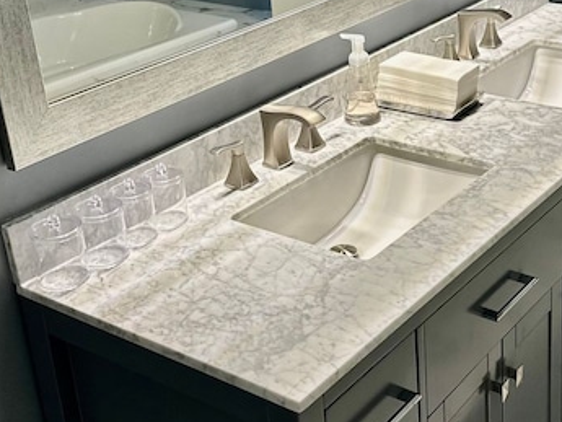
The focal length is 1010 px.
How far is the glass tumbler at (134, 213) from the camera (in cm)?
161.5
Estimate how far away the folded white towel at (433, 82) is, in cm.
203.5
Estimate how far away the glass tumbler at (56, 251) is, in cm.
152.0
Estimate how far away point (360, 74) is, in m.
2.010
